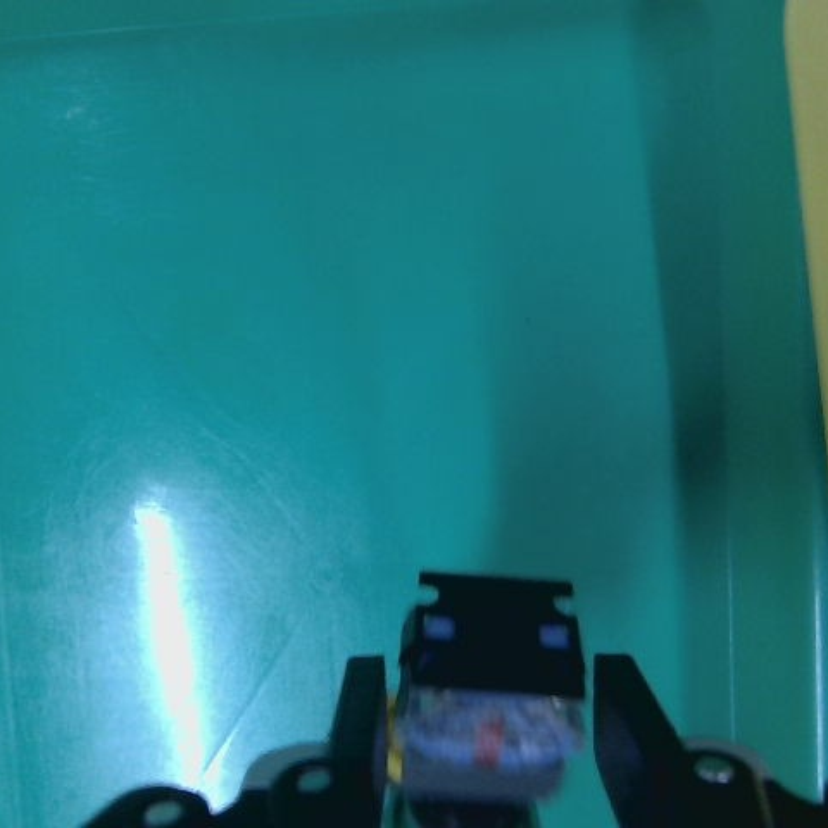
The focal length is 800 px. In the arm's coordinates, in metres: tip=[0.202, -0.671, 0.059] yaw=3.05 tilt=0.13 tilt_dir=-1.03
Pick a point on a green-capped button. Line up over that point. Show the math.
Green-capped button: at (487, 708)
Spot straight below the gripper: (490, 708)
Error right in the picture ≈ -0.001 m
Error up in the picture ≈ 0.009 m
Picture right, in the arm's axes = (cos(yaw), sin(yaw)) = (cos(3.05), sin(3.05)) = (-0.996, 0.091)
Picture up, in the arm's axes = (-sin(yaw), cos(yaw)) = (-0.091, -0.996)
Move = error right × picture right + error up × picture up = -0.001 × (-0.996, 0.091) + 0.009 × (-0.091, -0.996) = (0.000, -0.009) m
Goal = tip + move = (0.202, -0.671) + (0.000, -0.009) = (0.202, -0.680) m
Distance to move = √(0.000² + (-0.009)²) = 0.009 m
Lined up before the move (within 0.02 m)? 0.009 < 0.02, so yes
